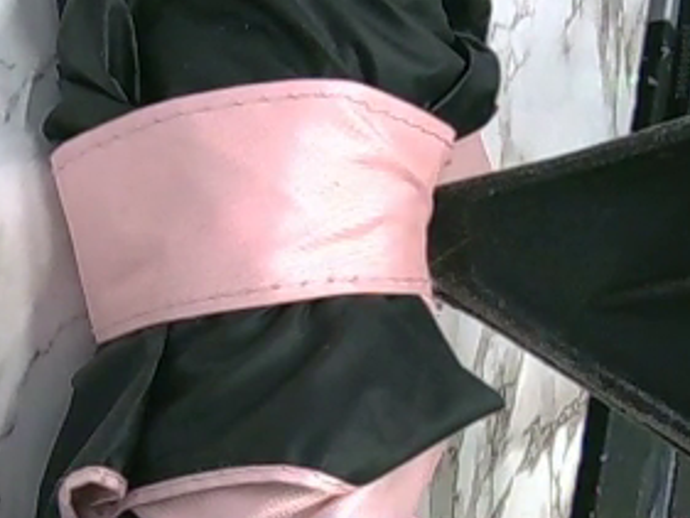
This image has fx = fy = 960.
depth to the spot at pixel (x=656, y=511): 383 mm
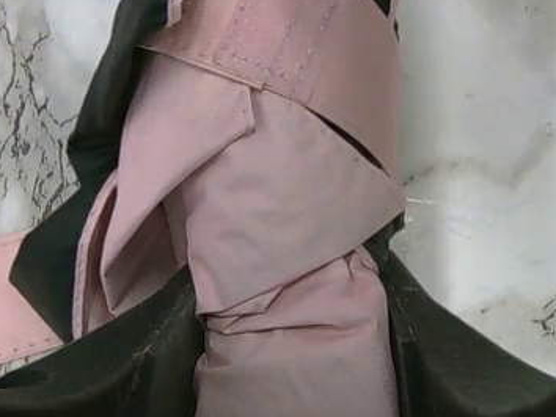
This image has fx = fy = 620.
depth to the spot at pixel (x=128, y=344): 91 mm
